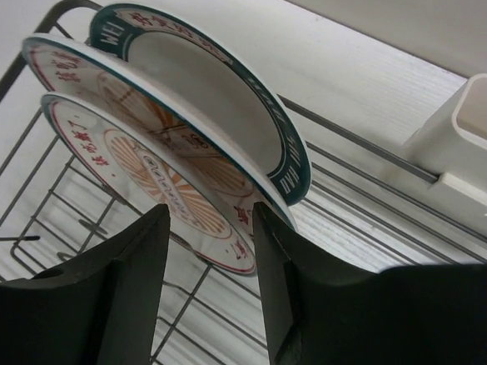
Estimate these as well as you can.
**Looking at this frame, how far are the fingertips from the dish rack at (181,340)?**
Estimated at 0.203 metres.

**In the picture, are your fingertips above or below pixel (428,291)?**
The fingertips appear above pixel (428,291) in the picture.

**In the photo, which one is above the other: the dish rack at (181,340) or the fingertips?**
In the photo, the fingertips are above the dish rack at (181,340).

